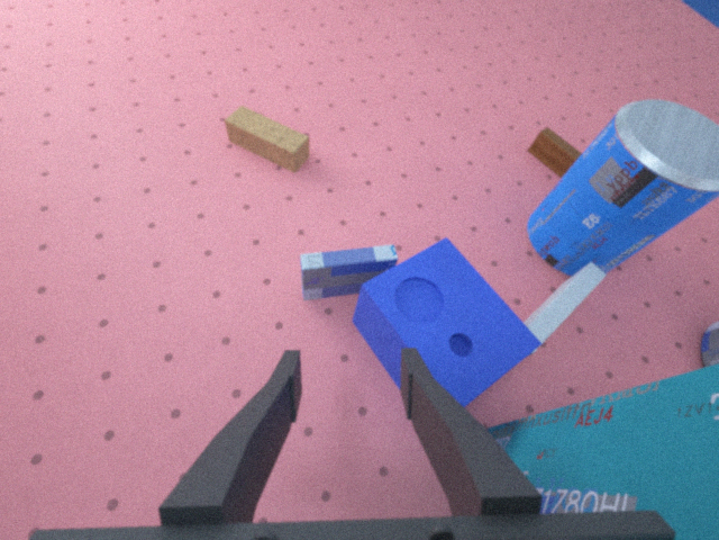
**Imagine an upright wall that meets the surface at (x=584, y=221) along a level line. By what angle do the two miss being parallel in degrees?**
roughly 0°

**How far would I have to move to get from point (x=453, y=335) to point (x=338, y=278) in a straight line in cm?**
roughly 8 cm

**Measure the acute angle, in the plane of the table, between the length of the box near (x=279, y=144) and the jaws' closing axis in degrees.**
roughly 29°

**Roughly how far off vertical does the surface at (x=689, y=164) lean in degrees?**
roughly 90°

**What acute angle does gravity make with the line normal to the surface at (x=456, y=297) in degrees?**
roughly 0°

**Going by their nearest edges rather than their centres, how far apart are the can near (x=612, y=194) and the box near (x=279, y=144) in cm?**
roughly 19 cm

